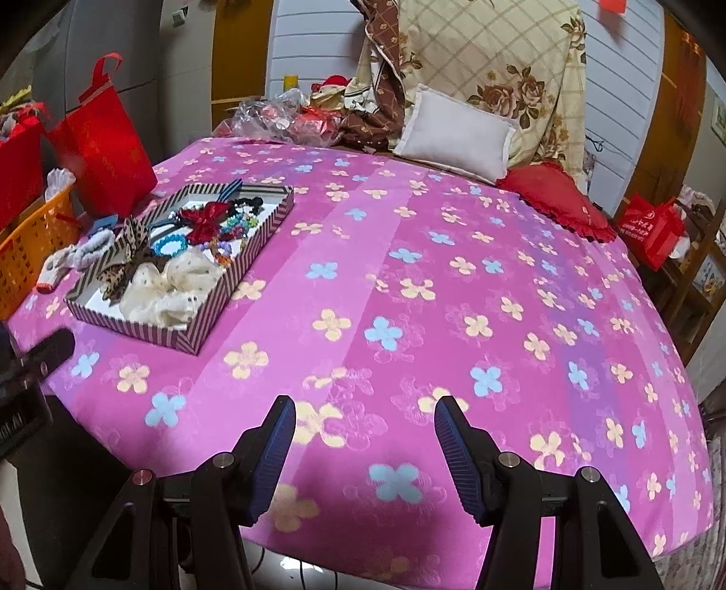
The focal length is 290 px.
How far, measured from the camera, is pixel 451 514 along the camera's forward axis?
168 mm

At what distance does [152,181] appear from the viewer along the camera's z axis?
458 mm

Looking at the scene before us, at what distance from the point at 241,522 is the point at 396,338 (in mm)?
250

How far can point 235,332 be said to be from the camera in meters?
0.27

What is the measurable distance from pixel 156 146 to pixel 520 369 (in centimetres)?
186.3

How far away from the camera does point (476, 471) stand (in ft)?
0.22

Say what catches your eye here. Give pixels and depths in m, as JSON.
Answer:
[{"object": "table", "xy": [405, 300], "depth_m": 0.341}]

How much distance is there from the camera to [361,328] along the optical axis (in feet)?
0.98

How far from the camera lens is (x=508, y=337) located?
1.045 feet

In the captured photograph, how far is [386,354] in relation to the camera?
10.95 inches

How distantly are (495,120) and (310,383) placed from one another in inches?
47.26

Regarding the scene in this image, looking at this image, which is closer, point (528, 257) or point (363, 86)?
point (528, 257)

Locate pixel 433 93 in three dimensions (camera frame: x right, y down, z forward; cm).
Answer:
(28.1, -83.1, 96.4)

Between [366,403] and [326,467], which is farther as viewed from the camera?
[366,403]

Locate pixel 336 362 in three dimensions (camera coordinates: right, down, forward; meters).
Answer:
(-0.024, 0.062, 0.264)

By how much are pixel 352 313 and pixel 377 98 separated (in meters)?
0.99

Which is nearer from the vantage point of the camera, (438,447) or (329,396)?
(438,447)

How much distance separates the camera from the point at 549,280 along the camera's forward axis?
0.44 metres
